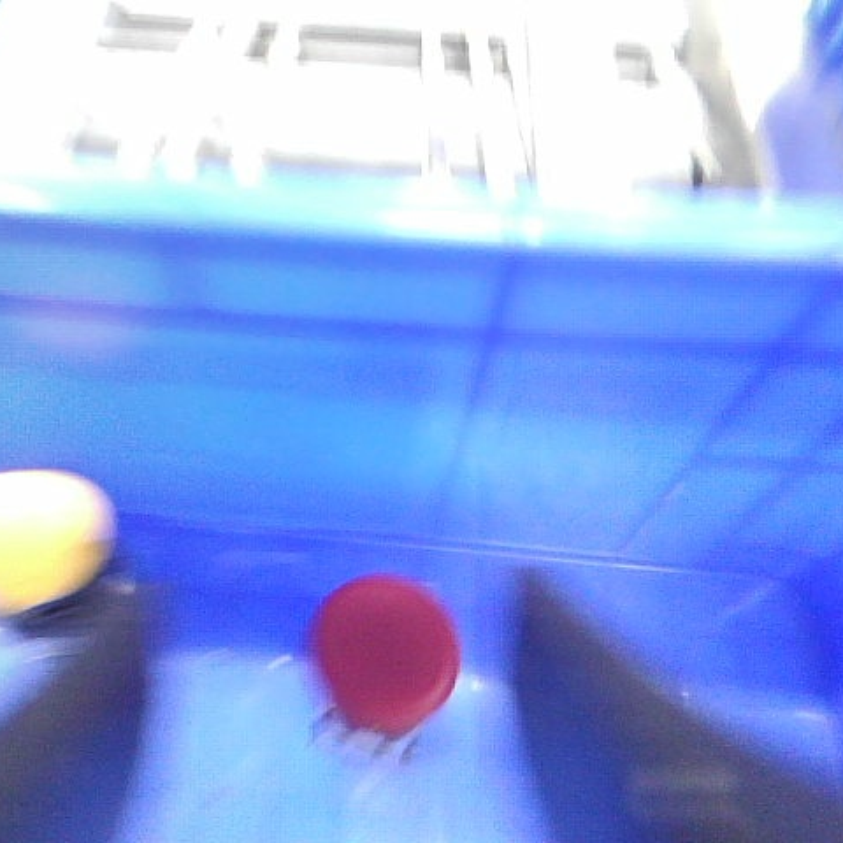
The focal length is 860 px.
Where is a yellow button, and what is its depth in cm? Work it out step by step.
Location: (14, 540)
Edges: (16, 471), (16, 612)
Apparent size = 612 − 471 = 141 px
Real size ≈ 3.9 cm
Distance from the camera = focal length × real size / apparent size = 860 × 3.9 / 141 = 23.8 cm
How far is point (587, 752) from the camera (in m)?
0.11
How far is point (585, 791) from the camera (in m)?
0.11
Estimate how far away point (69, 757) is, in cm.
9.9
